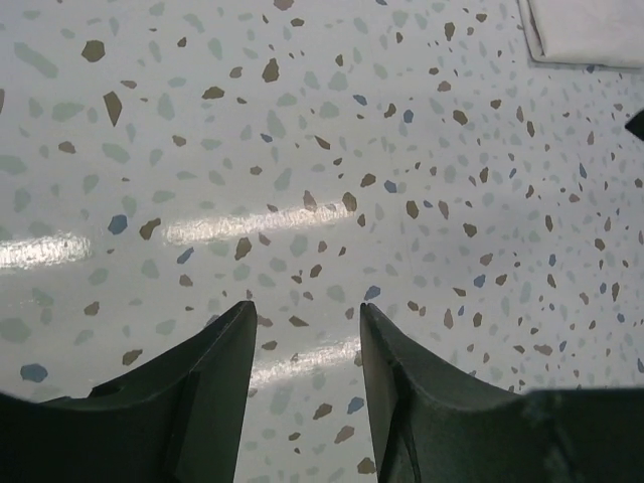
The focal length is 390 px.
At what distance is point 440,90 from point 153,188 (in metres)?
0.316

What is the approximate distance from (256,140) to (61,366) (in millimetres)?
226

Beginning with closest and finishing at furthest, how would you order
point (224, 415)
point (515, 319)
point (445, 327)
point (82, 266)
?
point (224, 415)
point (82, 266)
point (445, 327)
point (515, 319)

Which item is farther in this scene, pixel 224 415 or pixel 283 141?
pixel 283 141

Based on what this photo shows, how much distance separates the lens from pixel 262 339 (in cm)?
32.7

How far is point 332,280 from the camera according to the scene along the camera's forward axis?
14.08 inches

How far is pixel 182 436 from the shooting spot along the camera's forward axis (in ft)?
0.229

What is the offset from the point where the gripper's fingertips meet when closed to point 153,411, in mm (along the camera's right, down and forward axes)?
(-19, 1, -89)

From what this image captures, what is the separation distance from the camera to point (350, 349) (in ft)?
1.174

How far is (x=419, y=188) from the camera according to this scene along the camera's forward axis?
0.406 meters

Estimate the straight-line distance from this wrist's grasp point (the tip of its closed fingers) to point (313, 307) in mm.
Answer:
202

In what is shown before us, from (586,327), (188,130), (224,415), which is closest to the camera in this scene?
(224,415)

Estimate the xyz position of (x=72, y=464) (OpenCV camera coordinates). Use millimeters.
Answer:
(-30, 26, 45)

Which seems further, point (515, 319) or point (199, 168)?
point (515, 319)

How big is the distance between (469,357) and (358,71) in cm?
31.5

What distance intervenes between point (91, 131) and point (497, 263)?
41.1 centimetres

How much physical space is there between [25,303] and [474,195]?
41.8 centimetres

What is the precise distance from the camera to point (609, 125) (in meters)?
0.550

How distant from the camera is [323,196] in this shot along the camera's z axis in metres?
0.362

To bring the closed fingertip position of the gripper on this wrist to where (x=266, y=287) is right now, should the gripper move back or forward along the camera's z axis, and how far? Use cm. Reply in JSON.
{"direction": "forward", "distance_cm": 18.4}

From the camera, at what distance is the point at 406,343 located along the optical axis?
0.101 metres

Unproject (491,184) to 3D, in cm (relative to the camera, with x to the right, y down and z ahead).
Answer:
(18.7, -6.9, 44.8)

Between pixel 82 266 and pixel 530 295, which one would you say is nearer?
pixel 82 266

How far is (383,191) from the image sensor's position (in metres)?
0.389

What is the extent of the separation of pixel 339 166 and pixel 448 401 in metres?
0.326

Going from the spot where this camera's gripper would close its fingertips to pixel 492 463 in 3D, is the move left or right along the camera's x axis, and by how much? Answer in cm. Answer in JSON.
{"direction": "right", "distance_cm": 2.6}

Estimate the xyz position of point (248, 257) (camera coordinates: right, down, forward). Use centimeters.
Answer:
(-6.7, 1.0, 32.9)
